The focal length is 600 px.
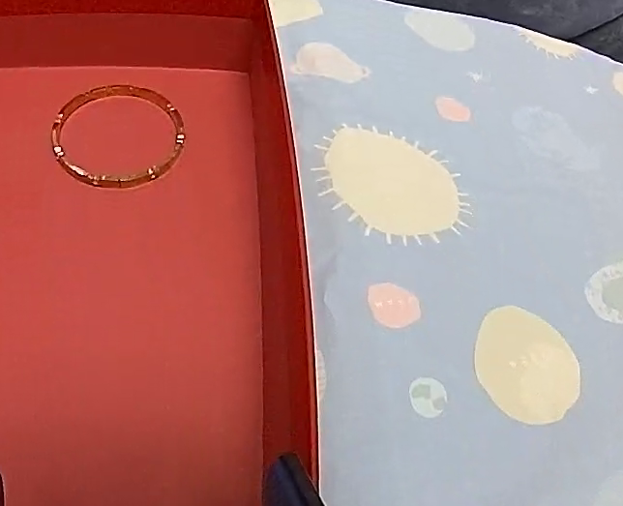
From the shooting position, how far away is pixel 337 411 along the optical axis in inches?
7.00

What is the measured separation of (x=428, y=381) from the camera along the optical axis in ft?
0.63

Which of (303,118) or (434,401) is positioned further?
(303,118)

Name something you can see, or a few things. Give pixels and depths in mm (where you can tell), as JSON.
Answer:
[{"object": "thin rose-gold bangle", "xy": [118, 135]}, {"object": "light blue planet-print cloth", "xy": [568, 305], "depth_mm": 228}, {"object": "red tray", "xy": [294, 218], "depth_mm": 168}]

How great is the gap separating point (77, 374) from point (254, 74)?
0.511ft

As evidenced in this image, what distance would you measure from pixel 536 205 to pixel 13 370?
22.6cm

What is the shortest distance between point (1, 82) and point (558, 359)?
264 mm

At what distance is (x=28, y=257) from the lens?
0.618 ft

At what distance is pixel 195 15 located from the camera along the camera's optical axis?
25.3cm

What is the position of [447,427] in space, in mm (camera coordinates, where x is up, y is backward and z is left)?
(-53, -183, -45)

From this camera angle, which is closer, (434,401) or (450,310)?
(434,401)

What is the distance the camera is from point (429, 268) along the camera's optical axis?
0.22m

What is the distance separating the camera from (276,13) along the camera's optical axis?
321mm

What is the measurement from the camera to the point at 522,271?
234 mm

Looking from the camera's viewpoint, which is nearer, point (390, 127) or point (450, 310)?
point (450, 310)

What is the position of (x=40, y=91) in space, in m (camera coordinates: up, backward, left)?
(0.076, -0.244, 0.117)

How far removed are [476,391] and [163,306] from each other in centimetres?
10.8

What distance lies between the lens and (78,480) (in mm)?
146
